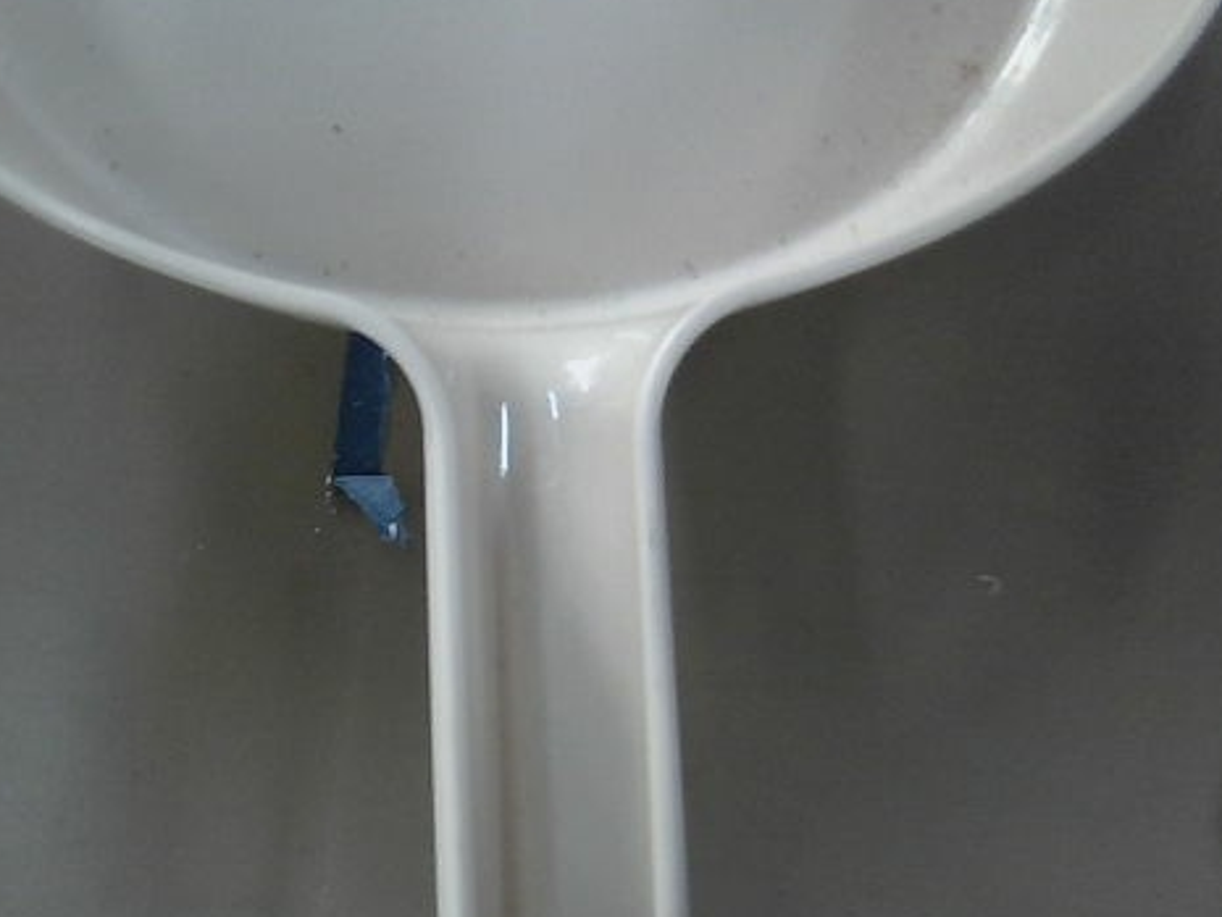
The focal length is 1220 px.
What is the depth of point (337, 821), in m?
0.261
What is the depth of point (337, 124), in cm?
21.6
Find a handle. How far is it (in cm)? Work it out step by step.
Position in the image: (558, 823)
Edges: (434, 789), (678, 782)
Apparent span = sqrt((678 - 434)^2 + (789 - 782)^2) = 244 px
Actual span: about 3.0 cm
Distance = focal length * actual span / apparent span = 1220 * 3.0 / 244 = 15.0 cm
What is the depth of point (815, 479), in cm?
25.3
